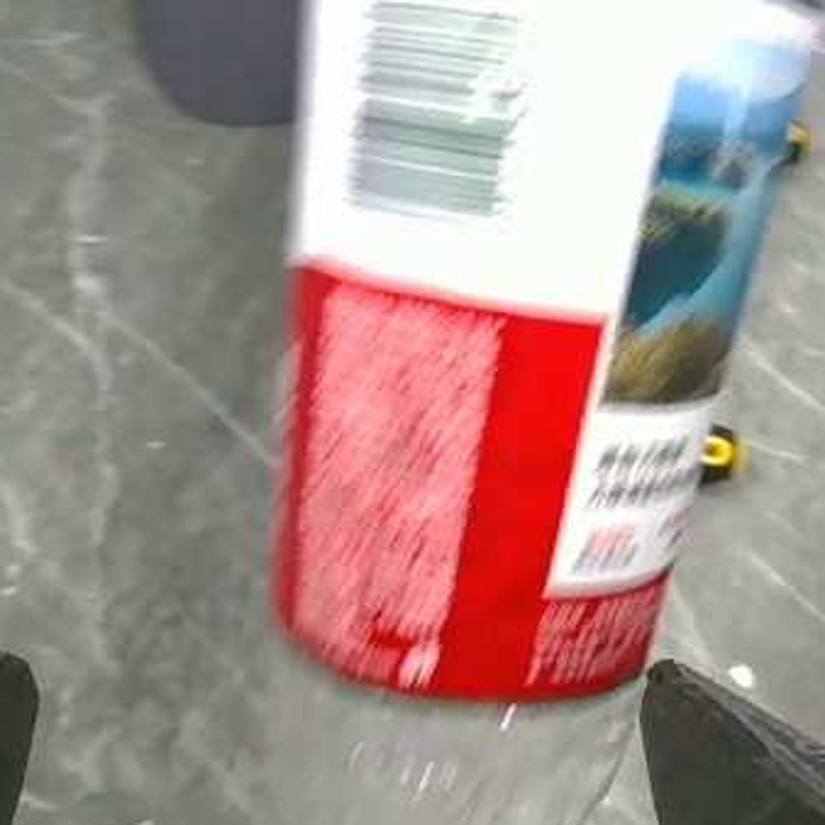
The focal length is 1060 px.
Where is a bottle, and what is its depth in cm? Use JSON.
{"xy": [550, 101], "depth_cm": 11.5}
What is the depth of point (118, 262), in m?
0.54
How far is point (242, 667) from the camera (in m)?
0.43
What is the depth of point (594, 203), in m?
0.12
